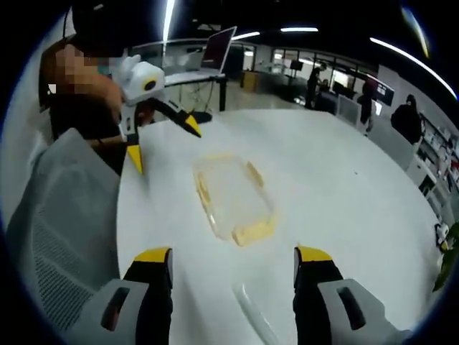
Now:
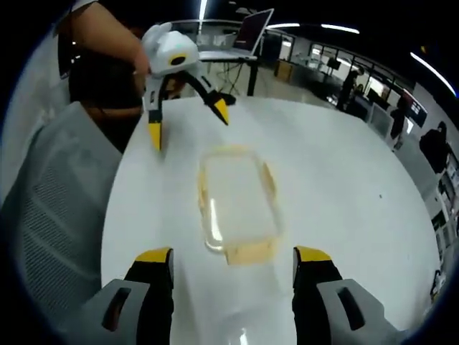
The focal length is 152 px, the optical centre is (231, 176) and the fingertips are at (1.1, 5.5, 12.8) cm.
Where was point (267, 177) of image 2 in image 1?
[254, 174]
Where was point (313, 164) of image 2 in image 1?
[290, 159]
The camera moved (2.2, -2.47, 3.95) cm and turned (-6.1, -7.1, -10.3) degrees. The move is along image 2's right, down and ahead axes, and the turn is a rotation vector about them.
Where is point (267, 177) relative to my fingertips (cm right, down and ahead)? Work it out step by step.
Match in image 1: (254, 174)
Lens distortion: too large to triangulate
Depth: about 23.3 cm
Right of the camera = (x - centre x) * depth / focal length = (267 - 231) * 23.3 / 152 = 5.5 cm
Down from the camera = (y - centre y) * depth / focal length = (177 - 176) * 23.3 / 152 = 0.2 cm
From the fingertips = (right, down, depth) - fingertips = (5.5, 0.2, 23.3) - (1.1, 5.5, 12.8) = (4.4, -5.3, 10.5) cm
Is that point where the fingertips would close? no
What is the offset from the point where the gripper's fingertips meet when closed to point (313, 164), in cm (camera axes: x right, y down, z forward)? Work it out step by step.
Match in image 1: (290, 159)
Lens distortion: large, but it mostly cancels out here
Without the rotation = (290, 159) rotated by (6.1, 7.1, 10.3) degrees = (318, 154)
Disparity in y = 154 - 164 = -10 px
Pixels from centre = 154 - 176 = -22 px
Depth = (focal length * move down - pixels from centre * move ahead) / disparity = (152 * (-2.47) - (-22) * 3.95) / (-10) = (-375.44 - (-86.9)) / (-10) = -288.54 / (-10) = 28.9 cm
Right of the camera: about 17.3 cm
Down from the camera: about -2.5 cm
From the fingertips = (right, down, depth) - fingertips = (17.3, -2.5, 28.9) - (1.1, 5.5, 12.8) = (16.2, -8.0, 16.1) cm
Is that point where the fingertips would close? no
